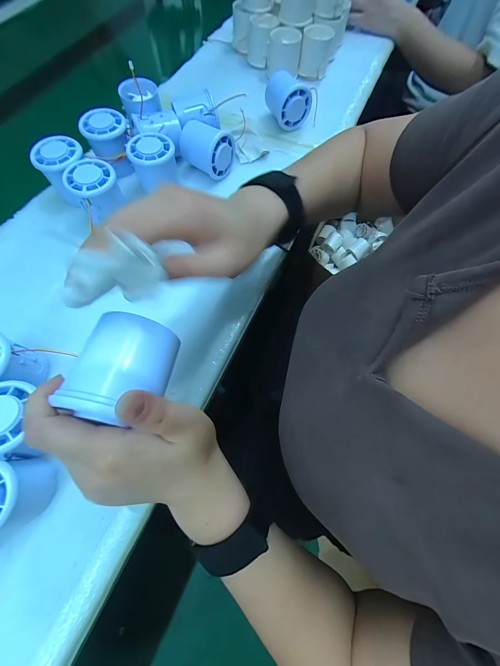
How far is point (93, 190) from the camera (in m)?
0.29
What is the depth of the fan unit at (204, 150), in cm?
36.1
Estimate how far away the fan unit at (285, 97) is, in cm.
40.8
